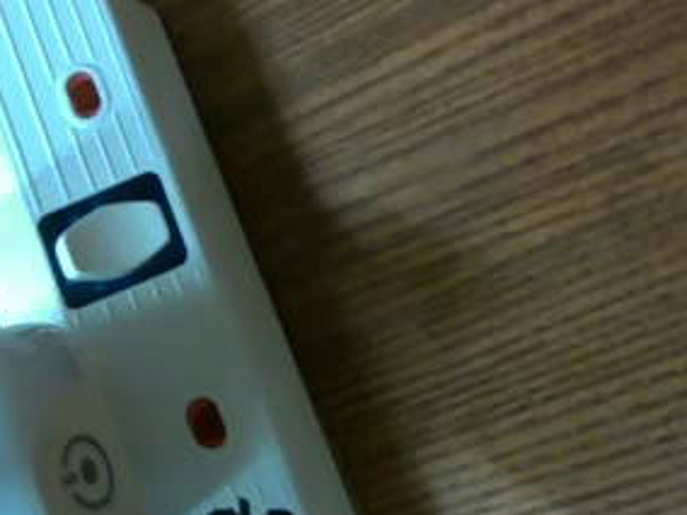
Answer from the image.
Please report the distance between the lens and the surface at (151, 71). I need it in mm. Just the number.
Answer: 124
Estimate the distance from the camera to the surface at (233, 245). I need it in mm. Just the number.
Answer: 126
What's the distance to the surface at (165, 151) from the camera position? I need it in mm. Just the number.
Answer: 119
